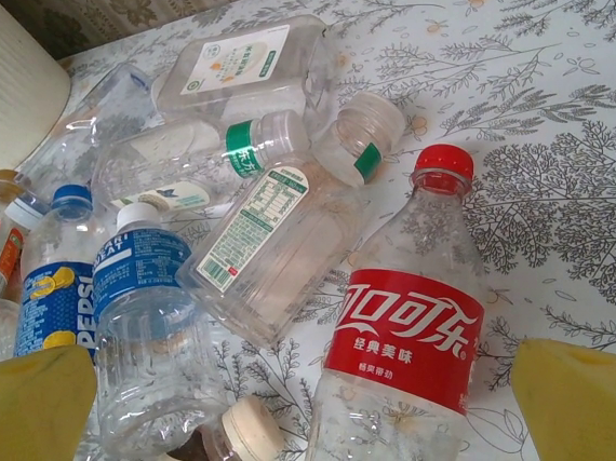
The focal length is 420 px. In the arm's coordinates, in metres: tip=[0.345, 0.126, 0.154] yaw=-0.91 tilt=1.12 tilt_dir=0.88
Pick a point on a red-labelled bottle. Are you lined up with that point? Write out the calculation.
Red-labelled bottle: at (409, 340)
Spot straight below the gripper: (423, 437)
Error right in the picture ≈ 0.010 m (as if seen from straight overhead; perspective puts the point's pixel left of the landing spot)
Error up in the picture ≈ 0.026 m
Picture right, in the arm's axes = (cos(yaw), sin(yaw)) = (cos(-0.91), sin(-0.91)) = (0.614, -0.790)
Picture up, in the arm's axes = (-sin(yaw), cos(yaw)) = (0.790, 0.614)
Move = error right · picture right + error up · picture up = 0.010 · (0.614, -0.790) + 0.026 · (0.790, 0.614) = (0.027, 0.008) m
Target = tip + move = (0.345, 0.126) + (0.027, 0.008) = (0.372, 0.134) m
Distance to move = √(0.027² + 0.008²) = 0.028 m
Lined up (within 0.02 m)? 0.028 ≥ 0.02, so no
